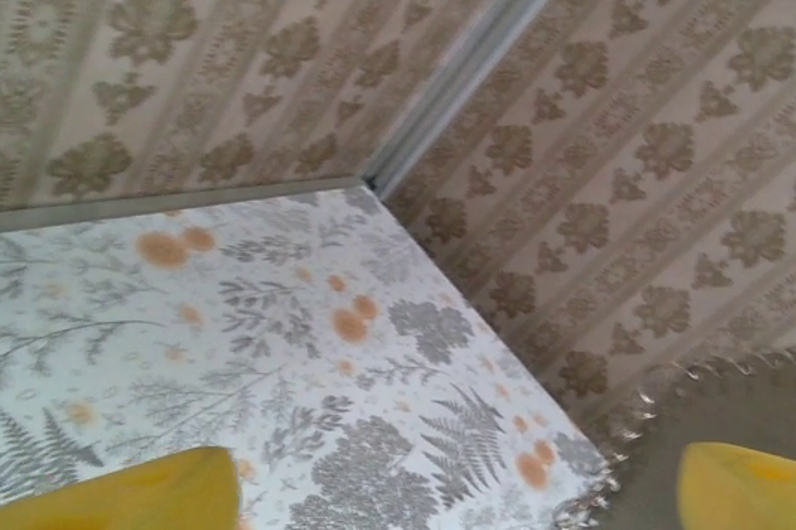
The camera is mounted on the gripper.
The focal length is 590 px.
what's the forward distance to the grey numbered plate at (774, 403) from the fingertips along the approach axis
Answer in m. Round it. 0.10
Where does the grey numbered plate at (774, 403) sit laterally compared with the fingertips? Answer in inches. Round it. right 5
